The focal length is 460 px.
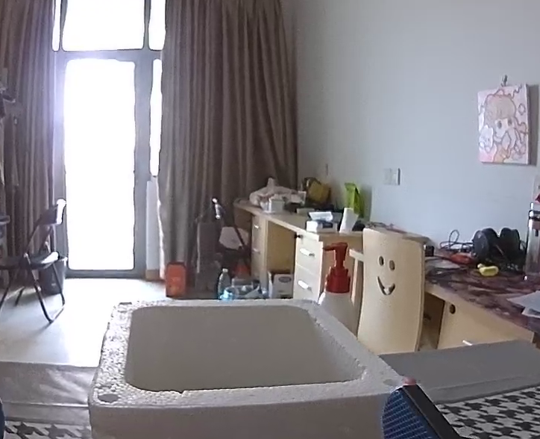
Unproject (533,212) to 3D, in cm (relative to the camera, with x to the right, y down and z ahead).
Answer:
(82.0, -3.7, 125.4)

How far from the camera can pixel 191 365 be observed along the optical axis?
13.97 inches

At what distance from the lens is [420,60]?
213.9 centimetres

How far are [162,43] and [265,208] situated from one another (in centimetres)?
178.2

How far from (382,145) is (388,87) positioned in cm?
33.1

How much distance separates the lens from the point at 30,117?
3335 mm

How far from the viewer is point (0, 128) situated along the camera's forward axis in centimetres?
297.2

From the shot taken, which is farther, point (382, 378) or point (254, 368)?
point (254, 368)

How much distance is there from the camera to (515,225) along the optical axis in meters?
1.56

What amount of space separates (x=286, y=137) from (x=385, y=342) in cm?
280.1

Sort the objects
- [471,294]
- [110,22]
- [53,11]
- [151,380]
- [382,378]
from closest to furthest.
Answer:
[382,378] < [151,380] < [471,294] < [53,11] < [110,22]

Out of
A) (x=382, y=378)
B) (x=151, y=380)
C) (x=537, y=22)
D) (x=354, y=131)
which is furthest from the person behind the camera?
(x=354, y=131)

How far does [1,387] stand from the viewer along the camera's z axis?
0.47 metres

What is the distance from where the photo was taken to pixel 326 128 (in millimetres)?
3352

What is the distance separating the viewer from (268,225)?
284.1cm

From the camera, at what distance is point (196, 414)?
20.1 cm

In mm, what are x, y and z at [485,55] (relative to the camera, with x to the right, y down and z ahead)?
(911, -679, 1678)

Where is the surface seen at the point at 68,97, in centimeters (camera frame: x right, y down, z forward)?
(-169.5, -108.4, 359.3)

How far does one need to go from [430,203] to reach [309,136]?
1.73 meters

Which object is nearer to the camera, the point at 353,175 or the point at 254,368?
the point at 254,368

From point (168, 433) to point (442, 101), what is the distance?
82.57 inches

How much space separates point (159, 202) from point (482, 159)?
2.70 m

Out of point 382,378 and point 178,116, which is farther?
point 178,116
